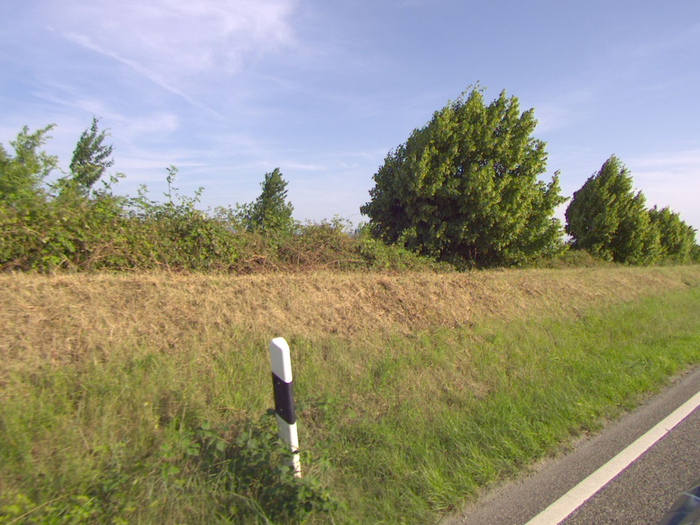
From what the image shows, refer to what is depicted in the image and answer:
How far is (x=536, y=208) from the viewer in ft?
44.1

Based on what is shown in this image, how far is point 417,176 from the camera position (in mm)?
12545

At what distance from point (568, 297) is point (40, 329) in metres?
8.75

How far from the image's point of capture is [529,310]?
7.72 m

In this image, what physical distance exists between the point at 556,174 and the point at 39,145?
16.0 metres

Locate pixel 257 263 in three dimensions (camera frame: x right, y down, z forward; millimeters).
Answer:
(-1556, 10, 7791)

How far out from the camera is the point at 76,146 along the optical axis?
76.6 ft

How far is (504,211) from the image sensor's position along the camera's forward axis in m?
12.0

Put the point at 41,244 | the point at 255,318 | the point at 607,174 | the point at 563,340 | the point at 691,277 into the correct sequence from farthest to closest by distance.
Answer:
the point at 607,174 > the point at 691,277 > the point at 563,340 > the point at 41,244 > the point at 255,318

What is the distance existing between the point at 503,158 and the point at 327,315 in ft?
32.2

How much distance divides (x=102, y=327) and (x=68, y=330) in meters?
0.26

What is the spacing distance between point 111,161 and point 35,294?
947 inches

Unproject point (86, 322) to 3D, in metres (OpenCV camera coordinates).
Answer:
(-2.00, 0.44, 3.46)

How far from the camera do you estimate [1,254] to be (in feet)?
17.1

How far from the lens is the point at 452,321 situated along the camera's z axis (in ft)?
20.2

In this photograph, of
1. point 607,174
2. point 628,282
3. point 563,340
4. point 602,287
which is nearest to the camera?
point 563,340

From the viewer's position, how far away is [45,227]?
550 centimetres

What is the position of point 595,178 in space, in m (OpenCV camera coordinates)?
(12.81, -4.23, 25.63)

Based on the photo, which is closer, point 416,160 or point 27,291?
point 27,291

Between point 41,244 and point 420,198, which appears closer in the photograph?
point 41,244

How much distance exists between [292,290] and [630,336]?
21.9 ft

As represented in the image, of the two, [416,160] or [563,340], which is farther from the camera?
[416,160]

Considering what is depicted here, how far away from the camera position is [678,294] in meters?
14.2
